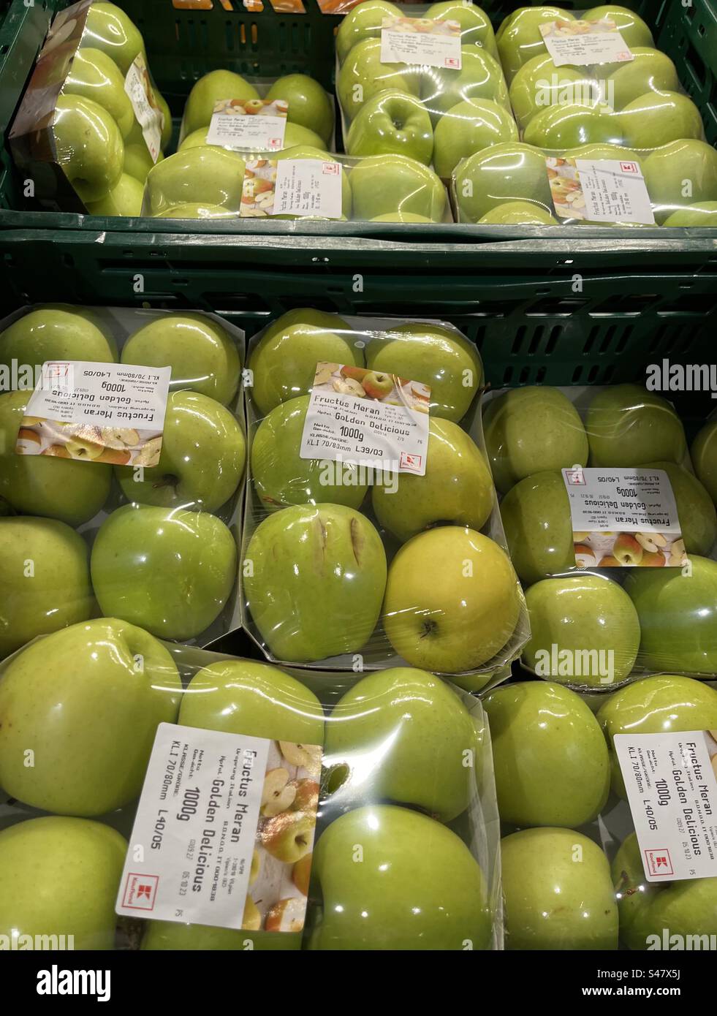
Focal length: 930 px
Looking at this photo, what's the depth of the plastic-wrapped apple pack @ column 374, row 501, in millimeters?
518 millimetres
Please check if the label with apple slice photo @ column 224, row 831's width goes beyond 35 millimetres. (yes/no)
yes
Jaw opening for the green apple @ column 398, row 886, in millimeters?
76 millimetres
Where along the depth axis is the label with apple slice photo @ column 224, row 831, counting from the camera, in millimeters?
392 millimetres
Guess how far the green apple @ column 398, row 886 is from the lens. I need it in millimeters.
387 millimetres
What does the plastic-wrapped apple pack @ column 374, row 501 measure across, in millimeters?
135 millimetres
